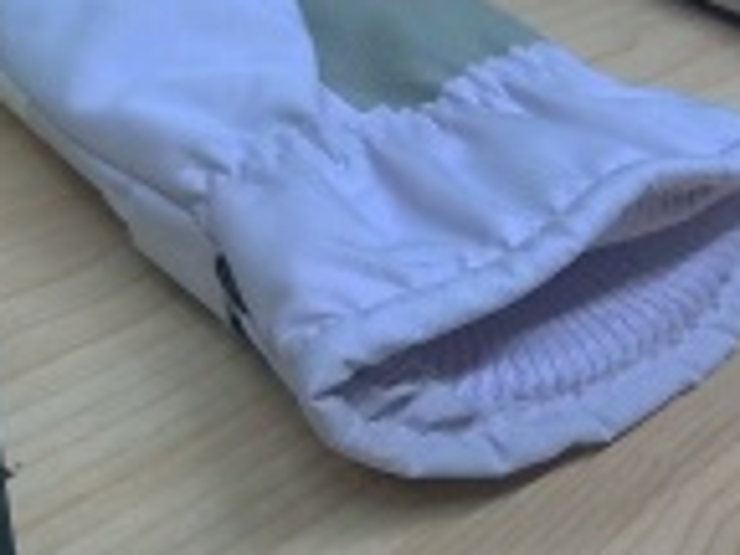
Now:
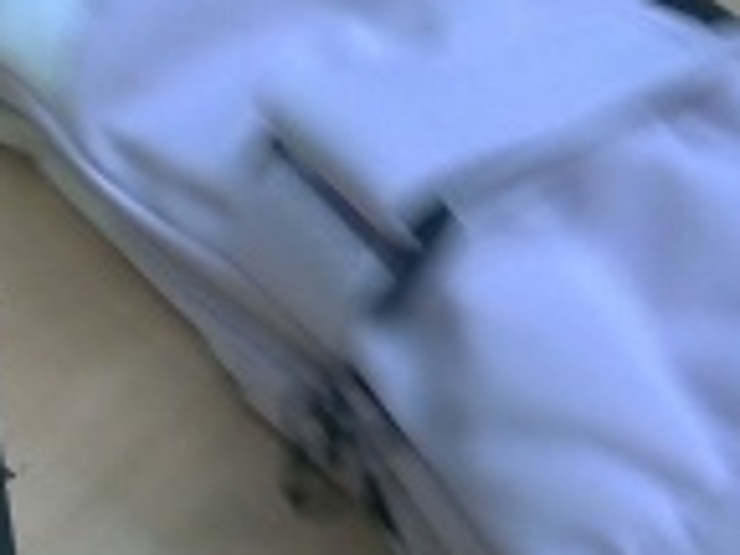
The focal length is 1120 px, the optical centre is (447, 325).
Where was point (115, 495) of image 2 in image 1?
[149, 309]
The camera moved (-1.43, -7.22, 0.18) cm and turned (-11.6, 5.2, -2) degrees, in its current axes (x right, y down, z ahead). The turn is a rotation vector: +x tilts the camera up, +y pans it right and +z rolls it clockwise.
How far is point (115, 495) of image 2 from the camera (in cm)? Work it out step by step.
Same point in image 1: (149, 309)
Lens distortion: small
With the camera's turn undone = (149, 309) rotated by (11.6, -5.2, 2) degrees = (33, 61)
Shift in y = 61 − 495 = -434 px
Pixels from centre = 61 − 325 = -264 px
Depth = (focal length × move down − pixels from centre × move ahead) ÷ shift = (1120 × (-7.22) − (-264) × 0.18) ÷ (-434) = (-8086.4 − (-47.52)) ÷ (-434) = -8038.88 ÷ (-434) = 18.5 cm
